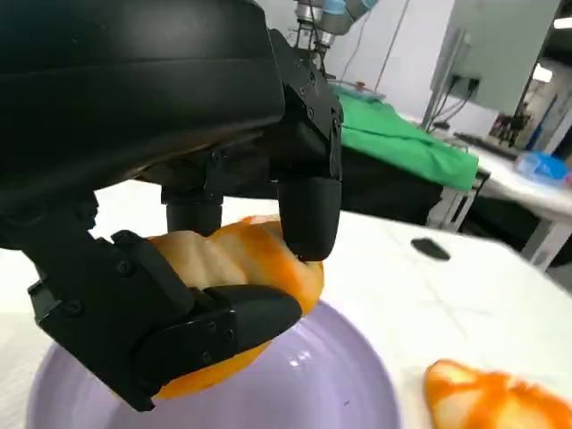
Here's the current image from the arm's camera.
Of the point at (x=436, y=41) and the point at (x=497, y=224), the one sitting further away is the point at (x=436, y=41).
The direct distance between the point at (x=326, y=290) and the point at (x=460, y=249) works out to 30.5 centimetres.
Measured from the camera, the point at (x=375, y=35) is 185.6 centimetres away.
The range from the camera to the point at (x=460, y=249) is 55.3 centimetres.
The point at (x=490, y=66) appears at a camera distance of 107.9 centimetres.
